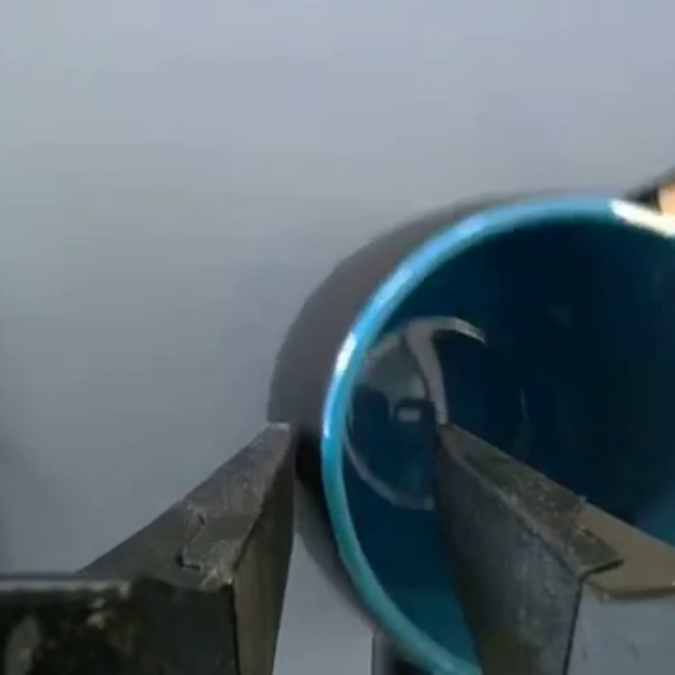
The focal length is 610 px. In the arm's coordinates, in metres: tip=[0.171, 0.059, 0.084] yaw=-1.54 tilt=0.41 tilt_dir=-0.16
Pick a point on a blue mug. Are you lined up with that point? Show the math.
Blue mug: at (604, 375)
Spot straight below the gripper: (317, 415)
Gap right in the image ≈ 0.066 m
Gap up in the image ≈ 0.013 m
Image right, in the arm's axes = (cos(yaw), sin(yaw)) = (cos(-1.54), sin(-1.54)) = (0.031, -1.000)
Image up, in the arm's axes = (-sin(yaw), cos(yaw)) = (1.000, 0.031)
Move = gap right × image right + gap up × image up = 0.066 × (0.031, -1.000) + 0.013 × (1.000, 0.031) = (0.015, -0.066) m
New position = tip + move = (0.171, 0.059) + (0.015, -0.066) = (0.186, -0.007) m
Distance to move = √(0.015² + (-0.066)²) = 0.068 m
Lined up (within 0.02 m)? 0.068 ≥ 0.02, so no
